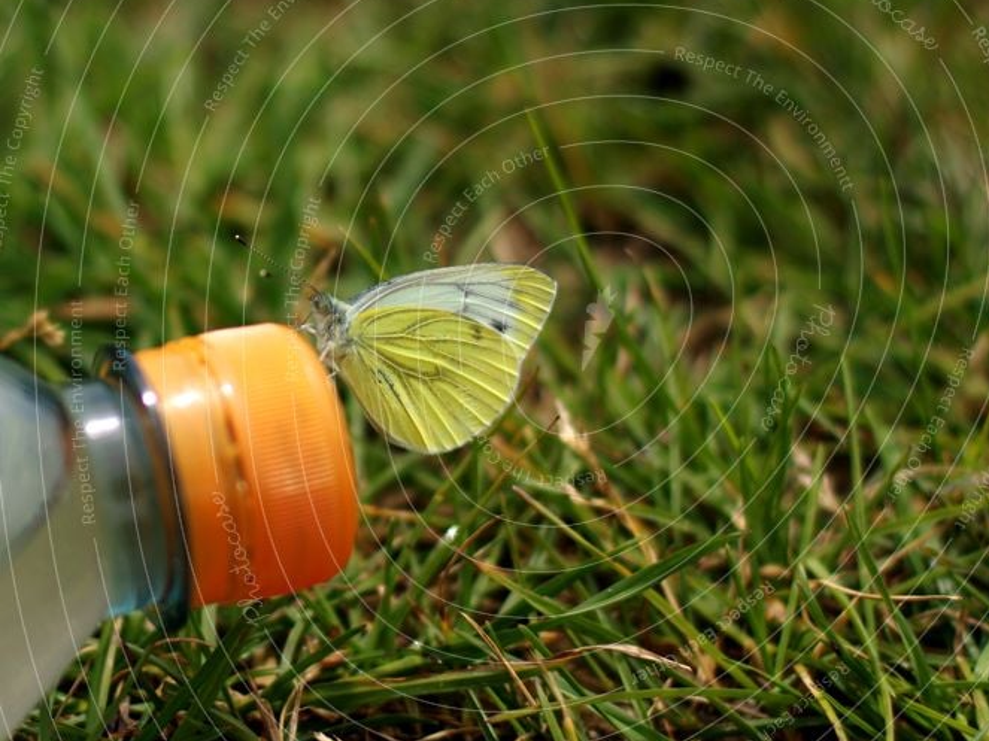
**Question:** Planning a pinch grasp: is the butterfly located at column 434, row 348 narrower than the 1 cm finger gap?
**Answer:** no

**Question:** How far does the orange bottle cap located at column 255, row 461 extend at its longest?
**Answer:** 2.7 cm

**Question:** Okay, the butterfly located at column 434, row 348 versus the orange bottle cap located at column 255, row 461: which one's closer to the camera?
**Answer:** the orange bottle cap

